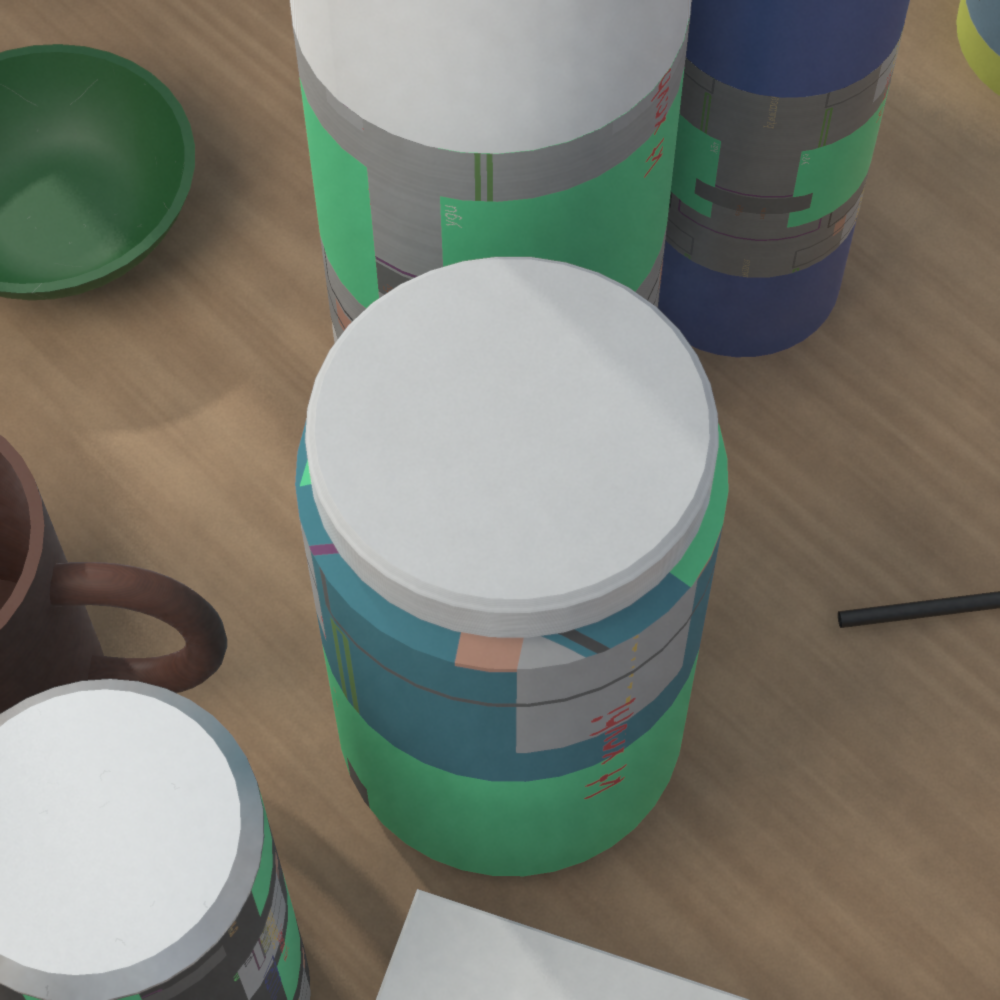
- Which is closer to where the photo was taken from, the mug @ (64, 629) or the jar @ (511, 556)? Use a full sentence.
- Looking at the mug @ (64, 629) and the jar @ (511, 556), the camera sits closer to the jar.
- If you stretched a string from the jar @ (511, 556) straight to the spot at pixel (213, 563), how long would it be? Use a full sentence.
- The actual distance between the jar @ (511, 556) and the spot at pixel (213, 563) is close to 187 millimeters.
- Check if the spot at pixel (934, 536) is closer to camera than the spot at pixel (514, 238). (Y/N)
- N.
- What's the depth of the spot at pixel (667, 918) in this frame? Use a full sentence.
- Relative to the camera, the spot at pixel (667, 918) sits at a depth of 531 millimeters.
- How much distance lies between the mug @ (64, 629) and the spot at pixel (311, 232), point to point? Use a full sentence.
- The vector from the mug @ (64, 629) to the spot at pixel (311, 232) has a length of 172 millimeters.
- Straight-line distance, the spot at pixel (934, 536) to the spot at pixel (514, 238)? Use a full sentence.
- Taking depth into account, the spot at pixel (934, 536) and the spot at pixel (514, 238) are 169 millimeters apart.
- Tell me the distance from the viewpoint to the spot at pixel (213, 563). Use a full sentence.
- The spot at pixel (213, 563) appears at a camera distance of 578 millimeters.
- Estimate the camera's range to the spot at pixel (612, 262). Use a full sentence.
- From where the picture was taken, the spot at pixel (612, 262) is about 503 millimeters away.
